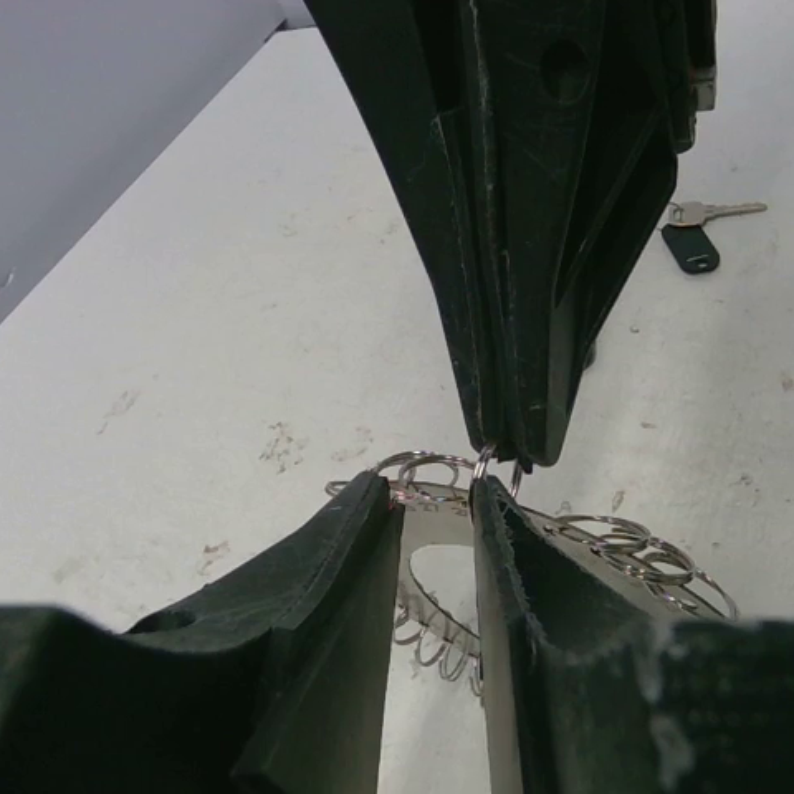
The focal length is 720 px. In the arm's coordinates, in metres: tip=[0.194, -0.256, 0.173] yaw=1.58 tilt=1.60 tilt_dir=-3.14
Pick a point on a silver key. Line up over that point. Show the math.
Silver key: pixel (688, 214)
Where the gripper would land: (447, 516)
Offset right in the image ≈ 0.097 m
Offset up in the image ≈ 0.270 m
Image right, in the arm's axes = (cos(yaw), sin(yaw)) = (cos(1.58), sin(1.58)) = (-0.009, 1.000)
Image up, in the arm's axes = (-sin(yaw), cos(yaw)) = (-1.000, -0.009)
Move = offset right × image right + offset up × image up = 0.097 × (-0.009, 1.000) + 0.270 × (-1.000, -0.009) = (-0.271, 0.095) m
Target = tip + move = (0.194, -0.256) + (-0.271, 0.095) = (-0.077, -0.161) m
Length of the move = √((-0.271)² + 0.095²) = 0.287 m
Lined up to begin with (within 0.02 m)? 0.287 ≥ 0.02, so no
